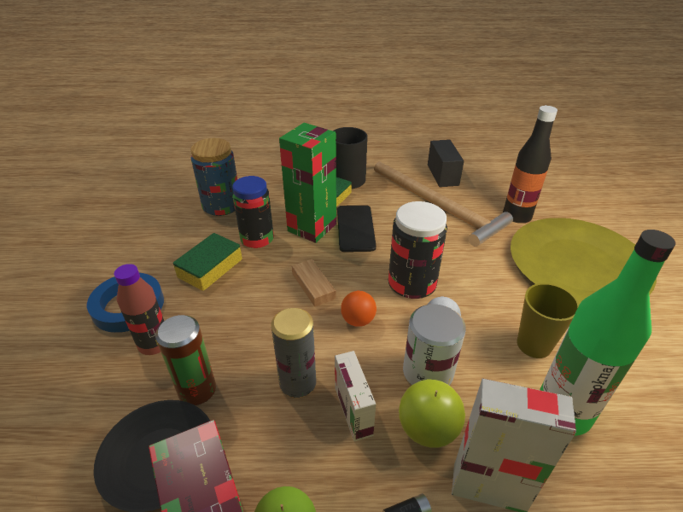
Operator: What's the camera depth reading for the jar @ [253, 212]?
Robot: approx. 0.863 metres
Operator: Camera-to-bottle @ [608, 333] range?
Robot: approx. 0.515 metres
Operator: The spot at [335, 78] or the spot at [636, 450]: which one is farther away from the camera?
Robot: the spot at [335, 78]
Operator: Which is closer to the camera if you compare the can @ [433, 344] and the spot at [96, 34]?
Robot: the can @ [433, 344]
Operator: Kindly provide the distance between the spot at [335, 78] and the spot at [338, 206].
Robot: approx. 0.749 metres
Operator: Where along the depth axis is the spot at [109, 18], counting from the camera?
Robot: approx. 2.118 metres
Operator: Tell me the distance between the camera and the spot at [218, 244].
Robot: approx. 0.876 metres
